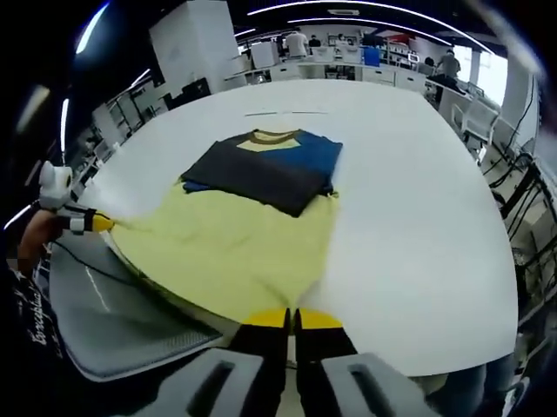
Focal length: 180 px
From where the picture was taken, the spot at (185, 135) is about 56.2 cm away.
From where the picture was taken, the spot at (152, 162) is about 49.4 cm away.
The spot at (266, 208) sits 27.0 cm from the camera.
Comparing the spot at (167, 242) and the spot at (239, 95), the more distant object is the spot at (239, 95).
